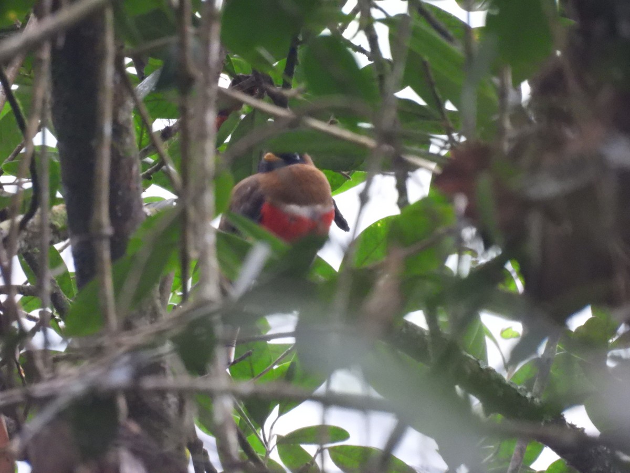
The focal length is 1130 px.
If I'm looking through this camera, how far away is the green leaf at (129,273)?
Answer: 901 mm
